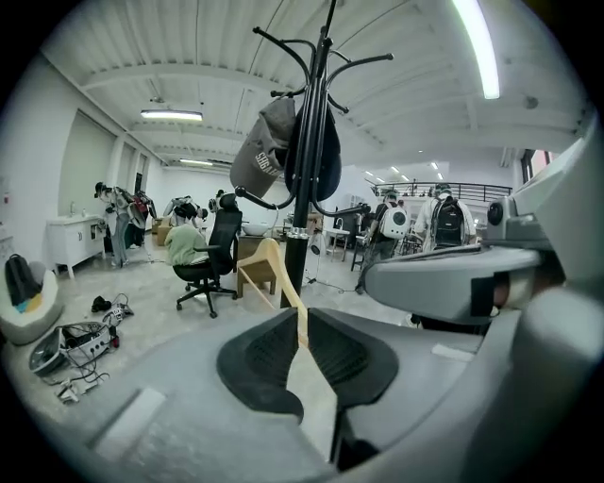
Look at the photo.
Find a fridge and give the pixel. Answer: fridge not found
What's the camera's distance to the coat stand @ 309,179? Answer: 0.30 m
